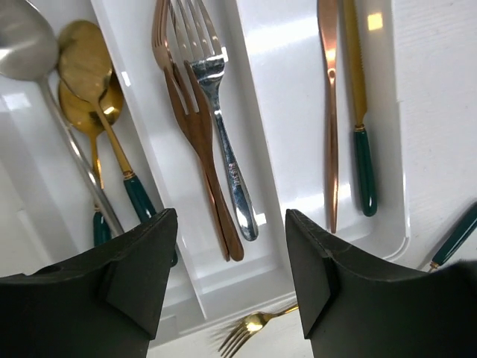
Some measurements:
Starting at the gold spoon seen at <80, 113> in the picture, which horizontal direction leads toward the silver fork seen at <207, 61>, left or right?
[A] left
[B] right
[B] right

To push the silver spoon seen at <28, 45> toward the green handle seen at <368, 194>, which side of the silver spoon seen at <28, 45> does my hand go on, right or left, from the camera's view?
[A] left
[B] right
[A] left

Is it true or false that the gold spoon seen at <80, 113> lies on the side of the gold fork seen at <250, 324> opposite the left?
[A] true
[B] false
[B] false

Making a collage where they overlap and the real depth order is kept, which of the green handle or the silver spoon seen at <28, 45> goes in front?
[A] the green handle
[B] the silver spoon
[B] the silver spoon

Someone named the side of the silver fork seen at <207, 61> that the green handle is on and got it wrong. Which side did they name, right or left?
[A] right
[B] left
[B] left

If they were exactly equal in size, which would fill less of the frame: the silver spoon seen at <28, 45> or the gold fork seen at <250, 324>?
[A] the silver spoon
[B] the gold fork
[B] the gold fork

